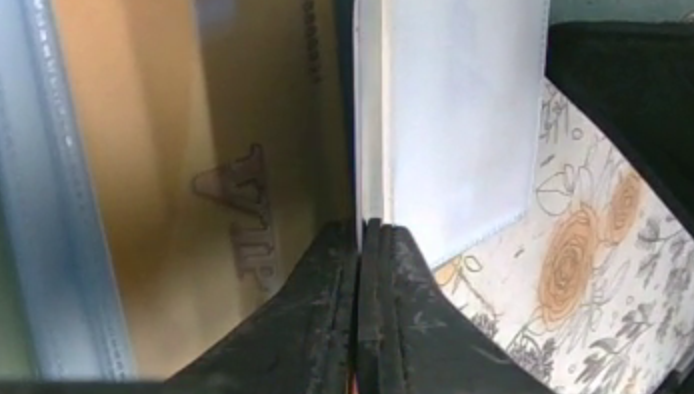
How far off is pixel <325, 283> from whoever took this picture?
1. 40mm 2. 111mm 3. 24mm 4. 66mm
2
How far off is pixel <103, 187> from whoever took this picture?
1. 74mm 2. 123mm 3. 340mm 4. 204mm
2
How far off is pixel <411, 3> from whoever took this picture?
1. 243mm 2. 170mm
2
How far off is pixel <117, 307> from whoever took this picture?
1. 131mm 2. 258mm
1
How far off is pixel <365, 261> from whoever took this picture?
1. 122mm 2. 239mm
1
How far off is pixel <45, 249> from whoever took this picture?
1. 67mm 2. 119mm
2
